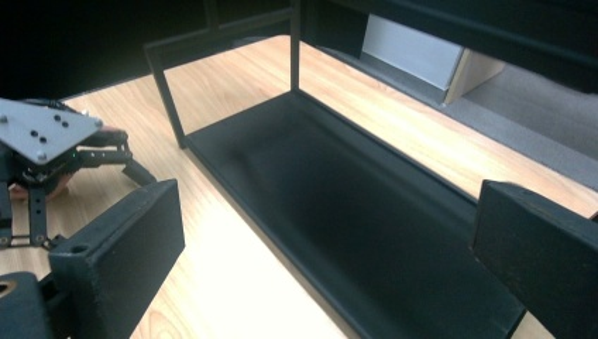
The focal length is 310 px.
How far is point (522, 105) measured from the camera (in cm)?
148.8

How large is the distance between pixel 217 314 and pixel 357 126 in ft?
0.825

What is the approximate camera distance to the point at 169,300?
0.780 feet

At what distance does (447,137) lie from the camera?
1.260 ft

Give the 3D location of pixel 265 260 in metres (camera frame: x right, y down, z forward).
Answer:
(-0.028, 0.078, 0.263)

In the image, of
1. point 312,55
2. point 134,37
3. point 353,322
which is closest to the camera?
point 353,322

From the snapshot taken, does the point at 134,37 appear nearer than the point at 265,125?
No

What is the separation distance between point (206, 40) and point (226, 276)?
23.3 centimetres

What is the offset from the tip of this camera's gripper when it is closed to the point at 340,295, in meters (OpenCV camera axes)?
(0.023, 0.090, 0.120)

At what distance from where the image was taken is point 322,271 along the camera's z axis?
24.6cm

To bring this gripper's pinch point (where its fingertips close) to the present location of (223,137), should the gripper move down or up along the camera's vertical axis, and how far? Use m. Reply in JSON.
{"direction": "up", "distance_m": 0.044}

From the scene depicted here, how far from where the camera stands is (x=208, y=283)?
0.814ft

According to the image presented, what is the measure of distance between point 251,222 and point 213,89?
0.254m

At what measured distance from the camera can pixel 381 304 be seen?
0.229 m

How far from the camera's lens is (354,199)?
11.74 inches

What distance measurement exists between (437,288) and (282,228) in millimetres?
134

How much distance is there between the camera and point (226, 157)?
13.26 inches

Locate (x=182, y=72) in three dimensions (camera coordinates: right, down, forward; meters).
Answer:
(-0.187, -0.156, 0.495)

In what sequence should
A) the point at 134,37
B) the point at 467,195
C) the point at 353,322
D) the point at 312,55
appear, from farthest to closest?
the point at 134,37 → the point at 312,55 → the point at 467,195 → the point at 353,322

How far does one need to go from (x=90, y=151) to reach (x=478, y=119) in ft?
5.019

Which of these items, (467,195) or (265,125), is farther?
(265,125)

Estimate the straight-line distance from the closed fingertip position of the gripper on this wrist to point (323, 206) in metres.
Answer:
0.183

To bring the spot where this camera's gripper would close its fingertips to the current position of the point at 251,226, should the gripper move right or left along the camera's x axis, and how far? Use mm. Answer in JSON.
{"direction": "left", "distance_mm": 53}

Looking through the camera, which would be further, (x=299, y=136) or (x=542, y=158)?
(x=542, y=158)

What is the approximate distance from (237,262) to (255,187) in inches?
3.04

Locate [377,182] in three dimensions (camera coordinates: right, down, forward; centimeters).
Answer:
(8.1, 1.4, 31.4)

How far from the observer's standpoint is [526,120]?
4.572 feet
